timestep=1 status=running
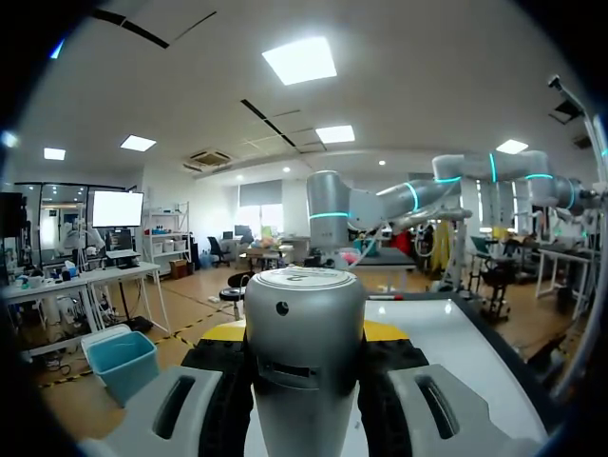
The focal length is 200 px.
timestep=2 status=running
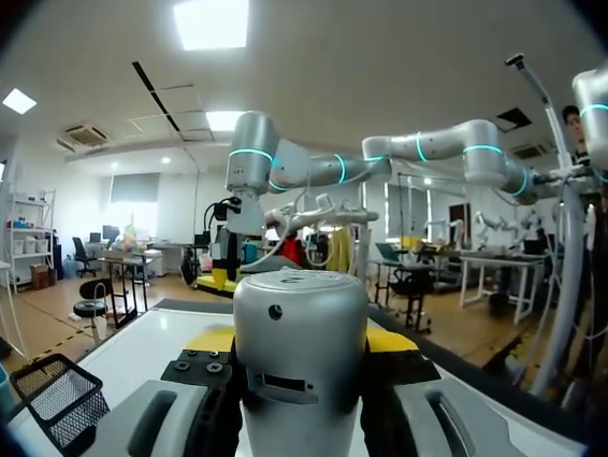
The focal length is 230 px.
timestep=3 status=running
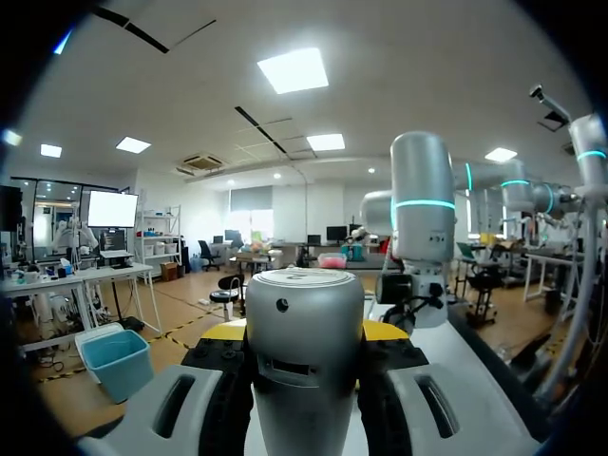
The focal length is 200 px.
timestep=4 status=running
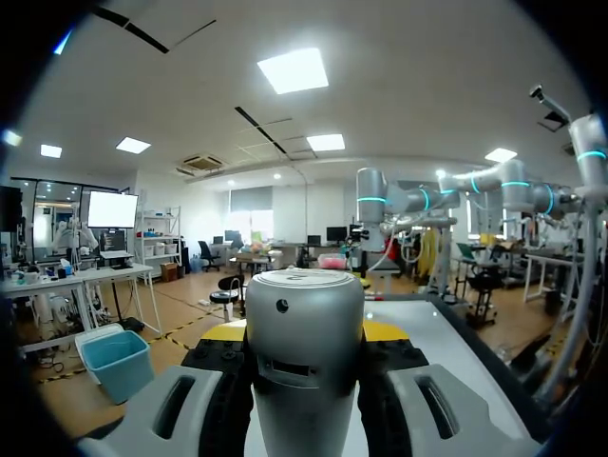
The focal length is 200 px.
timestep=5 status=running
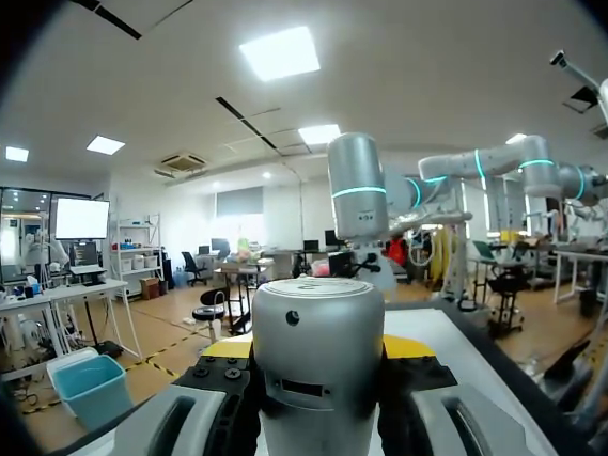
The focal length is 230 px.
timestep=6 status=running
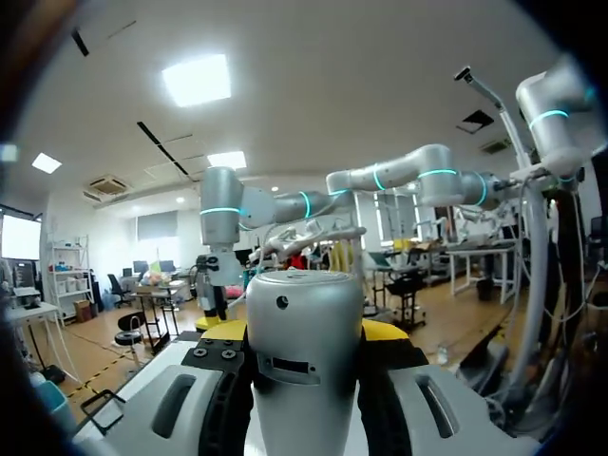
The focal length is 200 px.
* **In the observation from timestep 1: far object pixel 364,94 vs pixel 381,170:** pixel 381,170
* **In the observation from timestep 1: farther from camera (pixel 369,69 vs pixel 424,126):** pixel 424,126
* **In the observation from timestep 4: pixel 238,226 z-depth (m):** 5.48
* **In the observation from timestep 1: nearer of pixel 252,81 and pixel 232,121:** pixel 252,81
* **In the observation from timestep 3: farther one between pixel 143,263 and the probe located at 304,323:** pixel 143,263
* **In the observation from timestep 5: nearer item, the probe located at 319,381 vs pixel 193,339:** probe located at 319,381
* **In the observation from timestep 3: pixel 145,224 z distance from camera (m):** 3.50
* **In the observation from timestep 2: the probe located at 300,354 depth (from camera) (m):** 0.06
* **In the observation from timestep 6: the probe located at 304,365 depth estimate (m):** 0.07
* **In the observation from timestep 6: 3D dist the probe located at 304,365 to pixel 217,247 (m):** 0.41
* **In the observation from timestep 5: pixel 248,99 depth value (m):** 2.27
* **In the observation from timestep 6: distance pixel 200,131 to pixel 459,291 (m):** 4.57
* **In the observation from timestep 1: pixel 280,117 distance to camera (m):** 2.52
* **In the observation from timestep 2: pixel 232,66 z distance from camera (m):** 1.78
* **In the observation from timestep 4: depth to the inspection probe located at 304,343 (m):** 0.07
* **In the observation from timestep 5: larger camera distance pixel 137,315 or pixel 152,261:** pixel 152,261
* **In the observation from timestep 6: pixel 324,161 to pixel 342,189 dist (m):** 3.16
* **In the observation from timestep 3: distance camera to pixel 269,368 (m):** 0.07
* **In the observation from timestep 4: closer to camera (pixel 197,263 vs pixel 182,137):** pixel 182,137
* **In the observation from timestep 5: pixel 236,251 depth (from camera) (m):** 2.40
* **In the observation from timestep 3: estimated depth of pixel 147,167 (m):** 3.34
